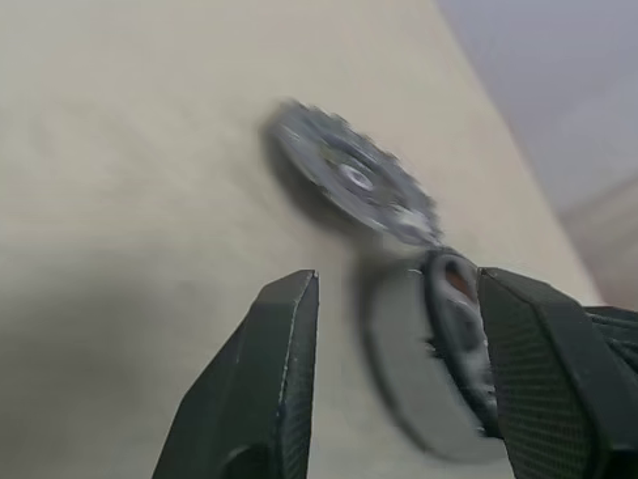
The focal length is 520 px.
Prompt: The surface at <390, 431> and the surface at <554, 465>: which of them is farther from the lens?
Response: The surface at <390, 431>.

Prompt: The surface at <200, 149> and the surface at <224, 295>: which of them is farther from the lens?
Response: The surface at <200, 149>.

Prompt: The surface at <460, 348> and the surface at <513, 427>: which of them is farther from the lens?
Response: The surface at <460, 348>.

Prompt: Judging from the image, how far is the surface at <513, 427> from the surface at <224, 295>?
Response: 8 centimeters.

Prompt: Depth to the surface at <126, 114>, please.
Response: 14 centimeters.

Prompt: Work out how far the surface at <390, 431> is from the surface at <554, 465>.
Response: 10 centimeters.

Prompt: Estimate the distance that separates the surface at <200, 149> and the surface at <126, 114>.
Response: 2 centimeters.

